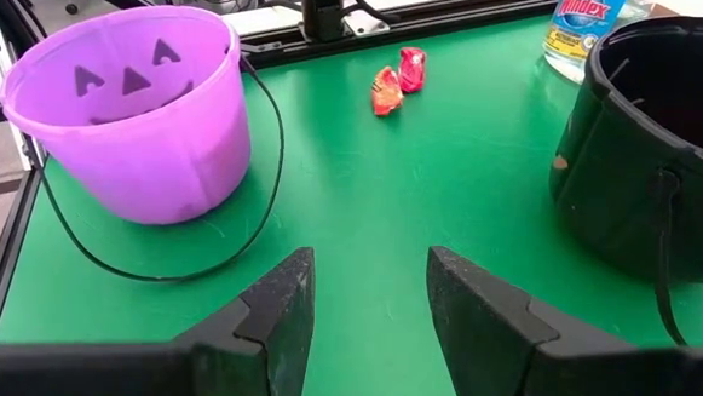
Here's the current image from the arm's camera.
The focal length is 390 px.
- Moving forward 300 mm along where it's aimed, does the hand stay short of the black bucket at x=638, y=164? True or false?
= False
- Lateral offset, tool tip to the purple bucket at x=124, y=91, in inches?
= left 8.6
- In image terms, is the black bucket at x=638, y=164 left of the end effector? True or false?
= False
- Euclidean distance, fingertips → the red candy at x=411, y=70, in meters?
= 0.417
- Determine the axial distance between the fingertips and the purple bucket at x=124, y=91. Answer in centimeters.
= 30.2
